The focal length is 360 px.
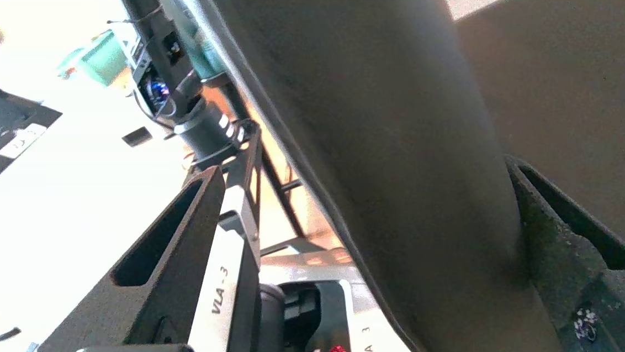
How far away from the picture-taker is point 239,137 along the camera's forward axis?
0.614 metres

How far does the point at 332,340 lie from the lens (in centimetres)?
51.8

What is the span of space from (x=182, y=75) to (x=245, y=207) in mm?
237

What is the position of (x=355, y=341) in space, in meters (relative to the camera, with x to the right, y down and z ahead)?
(0.061, 0.237, 0.498)

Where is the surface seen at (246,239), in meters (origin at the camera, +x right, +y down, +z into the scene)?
(-0.087, 0.084, 0.472)

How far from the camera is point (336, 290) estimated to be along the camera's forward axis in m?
0.584

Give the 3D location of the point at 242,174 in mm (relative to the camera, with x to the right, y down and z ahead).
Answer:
(-107, -1, 546)

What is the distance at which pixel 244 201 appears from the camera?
0.496 m

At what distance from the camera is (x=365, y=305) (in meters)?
0.543

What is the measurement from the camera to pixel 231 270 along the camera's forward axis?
0.422 m

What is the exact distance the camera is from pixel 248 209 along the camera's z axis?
19.79 inches

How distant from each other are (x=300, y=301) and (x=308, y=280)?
0.136 feet

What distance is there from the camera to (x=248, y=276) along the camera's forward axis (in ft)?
1.468

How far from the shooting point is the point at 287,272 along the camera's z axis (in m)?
0.678
